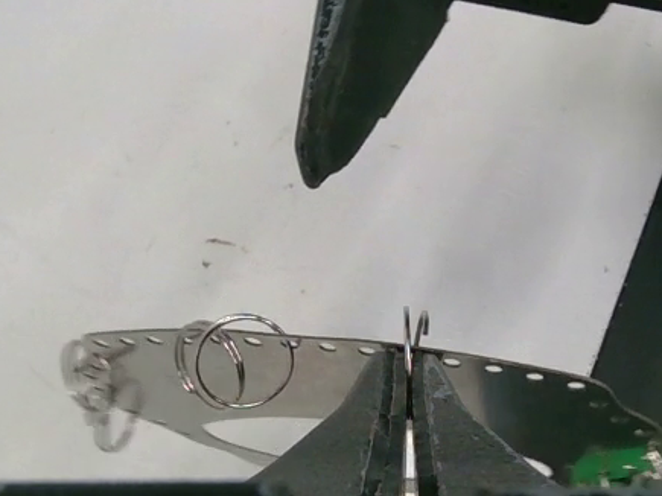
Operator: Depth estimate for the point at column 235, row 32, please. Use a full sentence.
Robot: The distance between the lens and the point at column 235, row 32 is 484 millimeters.
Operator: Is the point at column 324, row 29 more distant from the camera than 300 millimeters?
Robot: no
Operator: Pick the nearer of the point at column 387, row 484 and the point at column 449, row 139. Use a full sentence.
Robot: When the point at column 387, row 484 and the point at column 449, row 139 are compared by distance to the camera, the closer is the point at column 387, row 484.
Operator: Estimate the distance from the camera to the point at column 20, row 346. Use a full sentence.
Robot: Looking through the camera, the point at column 20, row 346 is about 394 millimeters away.
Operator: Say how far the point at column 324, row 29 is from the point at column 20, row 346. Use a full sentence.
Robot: In the real scene, the point at column 324, row 29 and the point at column 20, row 346 are separated by 329 millimeters, point to point.
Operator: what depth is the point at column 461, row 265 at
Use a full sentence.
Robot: The camera sees the point at column 461, row 265 at a depth of 400 millimeters.
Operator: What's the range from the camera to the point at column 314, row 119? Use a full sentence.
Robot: Along the camera's viewing axis, the point at column 314, row 119 is 133 millimeters out.
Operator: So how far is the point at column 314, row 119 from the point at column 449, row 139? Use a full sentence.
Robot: The actual distance between the point at column 314, row 119 and the point at column 449, row 139 is close to 321 millimeters.
